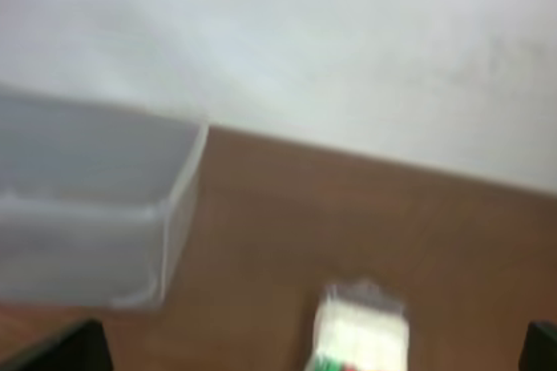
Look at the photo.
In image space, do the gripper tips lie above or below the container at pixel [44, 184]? Below
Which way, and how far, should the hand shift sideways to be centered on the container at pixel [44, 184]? Left by 280 mm
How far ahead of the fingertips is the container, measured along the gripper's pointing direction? Roughly 330 mm
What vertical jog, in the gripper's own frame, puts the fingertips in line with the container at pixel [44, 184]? Down by 116 mm
